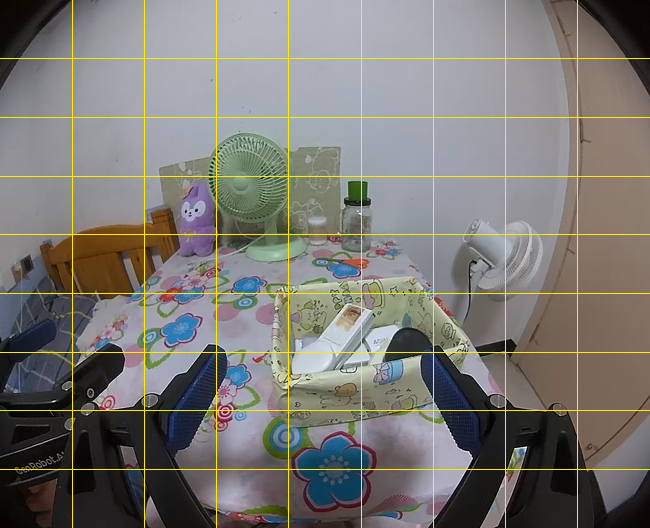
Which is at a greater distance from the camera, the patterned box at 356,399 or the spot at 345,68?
spot at 345,68
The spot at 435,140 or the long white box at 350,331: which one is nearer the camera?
long white box at 350,331
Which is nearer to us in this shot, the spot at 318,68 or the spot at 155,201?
spot at 318,68
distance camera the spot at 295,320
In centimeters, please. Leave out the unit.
34.3
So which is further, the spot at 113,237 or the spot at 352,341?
spot at 113,237
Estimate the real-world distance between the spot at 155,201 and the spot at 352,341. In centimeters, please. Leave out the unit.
80.6
